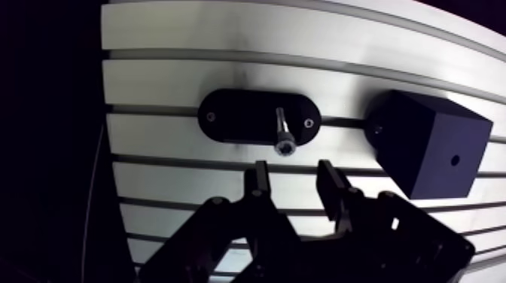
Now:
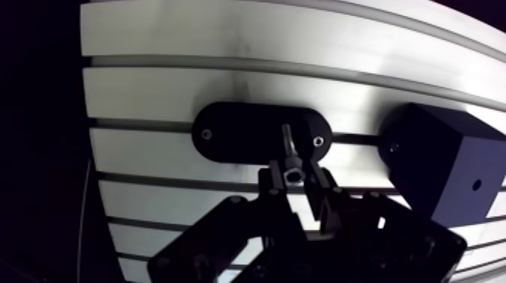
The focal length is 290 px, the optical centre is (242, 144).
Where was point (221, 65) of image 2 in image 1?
[224, 58]
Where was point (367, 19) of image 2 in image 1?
[351, 16]
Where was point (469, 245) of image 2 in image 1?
[460, 230]
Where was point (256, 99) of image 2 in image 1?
[254, 87]
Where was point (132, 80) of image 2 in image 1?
[146, 70]
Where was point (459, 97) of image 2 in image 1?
[440, 85]
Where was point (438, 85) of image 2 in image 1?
[419, 74]
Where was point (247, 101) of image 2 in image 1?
[246, 88]
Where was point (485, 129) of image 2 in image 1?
[462, 111]
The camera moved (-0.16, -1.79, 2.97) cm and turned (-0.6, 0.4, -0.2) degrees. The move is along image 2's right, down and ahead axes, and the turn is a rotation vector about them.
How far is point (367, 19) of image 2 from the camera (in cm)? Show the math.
Same point in image 1: (351, 16)
Lens distortion: too large to triangulate
Depth by eye ≈ 18.1 cm
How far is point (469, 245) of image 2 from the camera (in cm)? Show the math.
Same point in image 1: (460, 230)
Lens distortion: too large to triangulate
Depth by eye ≈ 28.8 cm
